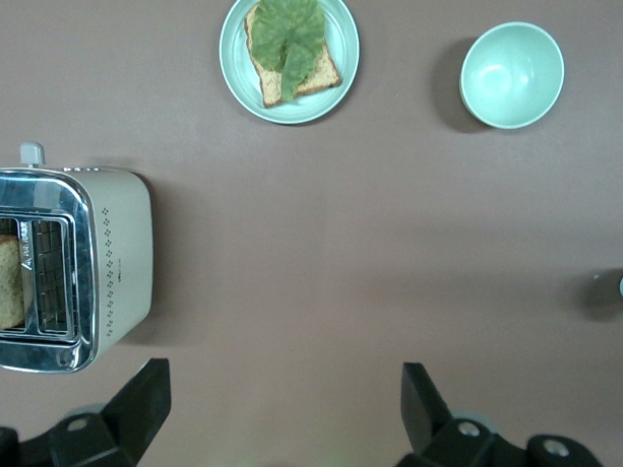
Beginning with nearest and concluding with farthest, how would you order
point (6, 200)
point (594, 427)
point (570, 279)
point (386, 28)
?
point (6, 200), point (386, 28), point (570, 279), point (594, 427)

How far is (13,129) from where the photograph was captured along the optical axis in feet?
1.993

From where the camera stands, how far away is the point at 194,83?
58.8 centimetres

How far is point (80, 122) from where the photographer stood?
0.602 metres

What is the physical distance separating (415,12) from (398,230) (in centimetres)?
31.8

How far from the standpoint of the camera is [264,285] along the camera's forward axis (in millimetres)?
637

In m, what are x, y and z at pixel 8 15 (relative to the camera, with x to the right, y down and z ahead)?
(-0.447, -0.322, 0.580)

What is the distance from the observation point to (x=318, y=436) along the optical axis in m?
0.679

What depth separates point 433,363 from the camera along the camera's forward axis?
649 mm

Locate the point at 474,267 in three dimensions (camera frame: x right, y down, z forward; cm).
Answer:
(25.7, 5.4, 62.0)

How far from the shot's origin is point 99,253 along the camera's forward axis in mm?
469

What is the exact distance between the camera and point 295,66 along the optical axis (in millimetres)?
540

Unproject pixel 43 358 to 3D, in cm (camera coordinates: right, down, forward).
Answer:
(-33.3, 15.6, 48.3)

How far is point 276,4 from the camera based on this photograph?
1.772ft

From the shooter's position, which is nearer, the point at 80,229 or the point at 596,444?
the point at 80,229

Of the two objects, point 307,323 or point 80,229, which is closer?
point 80,229

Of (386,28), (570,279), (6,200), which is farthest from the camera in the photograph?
(570,279)

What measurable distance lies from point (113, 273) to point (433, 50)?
1.770ft

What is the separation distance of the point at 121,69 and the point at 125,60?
0.049ft

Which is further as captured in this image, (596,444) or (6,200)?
(596,444)

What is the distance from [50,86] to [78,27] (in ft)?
0.323

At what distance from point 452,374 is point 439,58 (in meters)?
0.498

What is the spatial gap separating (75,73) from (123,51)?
0.082 meters
